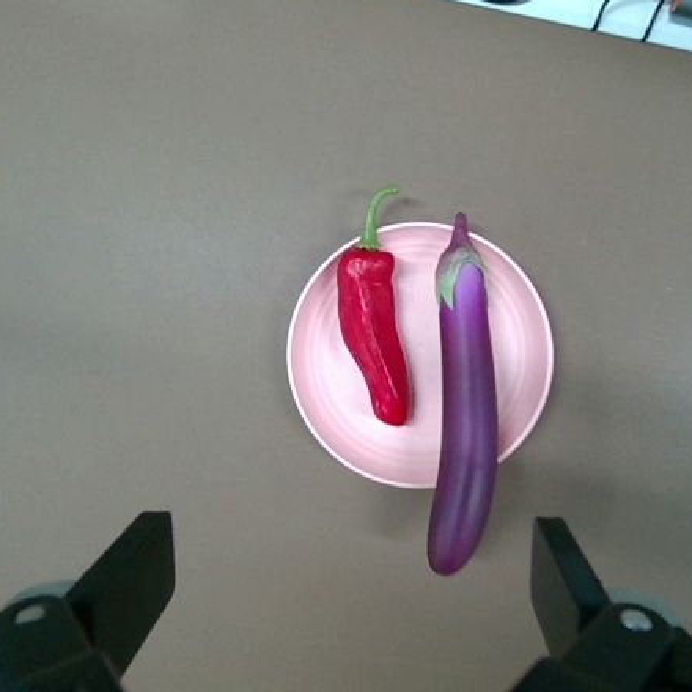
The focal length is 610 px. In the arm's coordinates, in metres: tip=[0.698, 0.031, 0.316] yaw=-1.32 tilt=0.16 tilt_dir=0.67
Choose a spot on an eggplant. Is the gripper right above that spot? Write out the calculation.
Eggplant: pixel (469, 455)
Where the gripper would land: (407, 424)
Gap right in the picture: about 0.044 m
Gap up in the picture: about -0.014 m
Picture right, in the arm's axes = (cos(yaw), sin(yaw)) = (cos(-1.32), sin(-1.32)) = (0.248, -0.969)
Picture up, in the arm's axes = (-sin(yaw), cos(yaw)) = (0.969, 0.248)
Move = gap right * picture right + gap up * picture up = 0.044 * (0.248, -0.969) + (-0.014) * (0.969, 0.248) = (-0.003, -0.046) m
Goal = tip + move = (0.698, 0.031) + (-0.003, -0.046) = (0.695, -0.015) m
Distance to move = sqrt((-0.003)^2 + (-0.046)^2) = 0.046 m
Lined up (within 0.02 m)? 0.046 >= 0.02, so no
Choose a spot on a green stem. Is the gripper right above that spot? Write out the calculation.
Green stem: pixel (367, 242)
Where the gripper would land: (407, 424)
Gap right in the picture: about -0.024 m
Gap up in the picture: about 0.136 m
Picture right, in the arm's axes = (cos(yaw), sin(yaw)) = (cos(-1.32), sin(-1.32)) = (0.248, -0.969)
Picture up, in the arm's axes = (-sin(yaw), cos(yaw)) = (0.969, 0.248)
Move = gap right * picture right + gap up * picture up = -0.024 * (0.248, -0.969) + 0.136 * (0.969, 0.248) = (0.126, 0.057) m
Goal = tip + move = (0.698, 0.031) + (0.126, 0.057) = (0.824, 0.088) m
Distance to move = sqrt(0.126^2 + 0.057^2) = 0.138 m
Lined up (within 0.02 m)? 0.138 >= 0.02, so no
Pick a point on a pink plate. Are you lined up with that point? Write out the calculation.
Pink plate: pixel (398, 456)
Where the gripper would land: (407, 424)
Gap right in the picture: about -0.007 m
Gap up in the picture: about -0.024 m
Picture right, in the arm's axes = (cos(yaw), sin(yaw)) = (cos(-1.32), sin(-1.32)) = (0.248, -0.969)
Picture up, in the arm's axes = (-sin(yaw), cos(yaw)) = (0.969, 0.248)
Move = gap right * picture right + gap up * picture up = -0.007 * (0.248, -0.969) + (-0.024) * (0.969, 0.248) = (-0.025, 0.001) m
Goal = tip + move = (0.698, 0.031) + (-0.025, 0.001) = (0.673, 0.032) m
Distance to move = sqrt((-0.025)^2 + 0.001^2) = 0.025 m
Lined up (within 0.02 m)? 0.025 >= 0.02, so no
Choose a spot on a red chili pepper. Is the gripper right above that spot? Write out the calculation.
Red chili pepper: pixel (367, 321)
Where the gripper would land: (407, 424)
Gap right in the picture: about -0.025 m
Gap up in the picture: about 0.079 m
Picture right, in the arm's axes = (cos(yaw), sin(yaw)) = (cos(-1.32), sin(-1.32)) = (0.248, -0.969)
Picture up, in the arm's axes = (-sin(yaw), cos(yaw)) = (0.969, 0.248)
Move = gap right * picture right + gap up * picture up = -0.025 * (0.248, -0.969) + 0.079 * (0.969, 0.248) = (0.070, 0.044) m
Goal = tip + move = (0.698, 0.031) + (0.070, 0.044) = (0.768, 0.075) m
Distance to move = sqrt(0.070^2 + 0.044^2) = 0.083 m
Lined up (within 0.02 m)? 0.083 >= 0.02, so no
